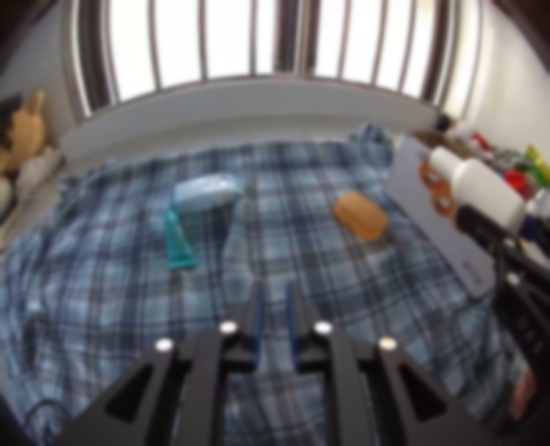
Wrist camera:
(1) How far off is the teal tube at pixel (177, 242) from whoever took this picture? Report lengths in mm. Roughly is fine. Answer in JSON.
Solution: {"value_mm": 192}
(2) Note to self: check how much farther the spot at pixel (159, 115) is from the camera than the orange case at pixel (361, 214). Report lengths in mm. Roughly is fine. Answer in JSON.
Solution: {"value_mm": 171}
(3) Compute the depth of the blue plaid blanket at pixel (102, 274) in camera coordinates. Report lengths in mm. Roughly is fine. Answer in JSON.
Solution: {"value_mm": 171}
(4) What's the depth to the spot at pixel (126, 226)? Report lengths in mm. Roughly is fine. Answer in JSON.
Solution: {"value_mm": 218}
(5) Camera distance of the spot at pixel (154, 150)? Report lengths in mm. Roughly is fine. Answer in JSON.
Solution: {"value_mm": 350}
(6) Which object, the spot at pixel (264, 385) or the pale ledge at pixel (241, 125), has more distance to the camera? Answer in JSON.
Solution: {"value": "pale ledge at pixel (241, 125)"}
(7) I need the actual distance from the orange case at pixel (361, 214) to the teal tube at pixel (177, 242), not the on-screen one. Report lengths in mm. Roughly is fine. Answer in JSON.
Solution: {"value_mm": 193}
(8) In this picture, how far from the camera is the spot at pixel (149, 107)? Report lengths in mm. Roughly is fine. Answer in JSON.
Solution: {"value_mm": 364}
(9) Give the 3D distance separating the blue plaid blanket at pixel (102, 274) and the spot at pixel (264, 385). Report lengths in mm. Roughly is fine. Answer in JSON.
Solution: {"value_mm": 198}
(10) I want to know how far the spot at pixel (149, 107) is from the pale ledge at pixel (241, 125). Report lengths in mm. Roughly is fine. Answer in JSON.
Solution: {"value_mm": 233}
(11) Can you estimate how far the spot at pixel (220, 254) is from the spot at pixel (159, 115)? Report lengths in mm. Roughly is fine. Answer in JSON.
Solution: {"value_mm": 413}
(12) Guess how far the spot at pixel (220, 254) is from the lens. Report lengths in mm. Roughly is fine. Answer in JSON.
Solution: {"value_mm": 201}
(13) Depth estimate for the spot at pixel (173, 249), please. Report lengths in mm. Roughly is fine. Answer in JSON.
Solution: {"value_mm": 188}
